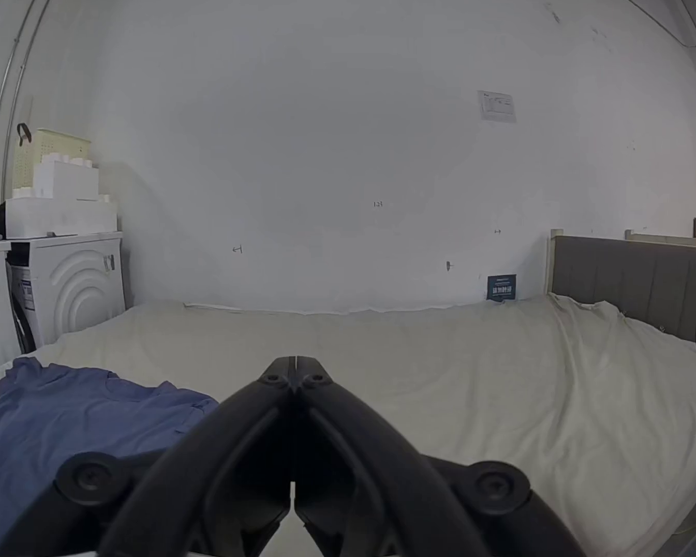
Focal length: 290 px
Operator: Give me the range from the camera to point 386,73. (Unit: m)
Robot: 1.167 m
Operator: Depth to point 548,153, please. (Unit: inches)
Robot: 50.9 in
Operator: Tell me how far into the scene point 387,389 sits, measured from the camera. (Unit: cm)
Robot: 63.8 cm
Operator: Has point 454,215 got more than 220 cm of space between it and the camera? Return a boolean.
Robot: false
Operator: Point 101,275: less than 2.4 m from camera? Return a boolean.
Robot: true
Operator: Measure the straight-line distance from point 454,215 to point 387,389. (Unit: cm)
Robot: 95.3 cm
